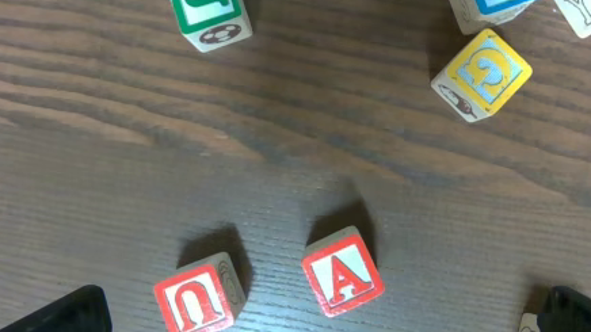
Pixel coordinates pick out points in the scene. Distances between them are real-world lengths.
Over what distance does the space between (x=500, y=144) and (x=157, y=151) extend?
18.1cm

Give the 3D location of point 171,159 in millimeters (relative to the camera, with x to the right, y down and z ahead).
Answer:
(-65, -4, 237)

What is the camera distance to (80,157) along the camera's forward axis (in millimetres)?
241

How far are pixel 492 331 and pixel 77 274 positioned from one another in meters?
0.220

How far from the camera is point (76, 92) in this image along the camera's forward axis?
0.242m

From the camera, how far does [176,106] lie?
0.237m

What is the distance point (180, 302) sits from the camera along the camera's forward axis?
0.205 meters

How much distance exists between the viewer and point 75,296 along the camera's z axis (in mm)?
89

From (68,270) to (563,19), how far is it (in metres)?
0.294

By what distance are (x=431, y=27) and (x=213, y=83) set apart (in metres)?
0.119

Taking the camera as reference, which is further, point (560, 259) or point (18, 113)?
point (18, 113)

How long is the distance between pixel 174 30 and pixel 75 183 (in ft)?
0.320

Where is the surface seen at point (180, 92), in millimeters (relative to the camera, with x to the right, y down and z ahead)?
(-61, -39, 237)

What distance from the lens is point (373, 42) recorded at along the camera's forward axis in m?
0.230

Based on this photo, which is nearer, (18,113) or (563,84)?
(563,84)

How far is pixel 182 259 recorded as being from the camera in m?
0.236

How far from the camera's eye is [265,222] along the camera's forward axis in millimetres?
233

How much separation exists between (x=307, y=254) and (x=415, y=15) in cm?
13.6

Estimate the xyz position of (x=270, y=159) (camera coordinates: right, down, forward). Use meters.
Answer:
(-0.013, -0.004, 0.233)

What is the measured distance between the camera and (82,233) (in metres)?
0.240
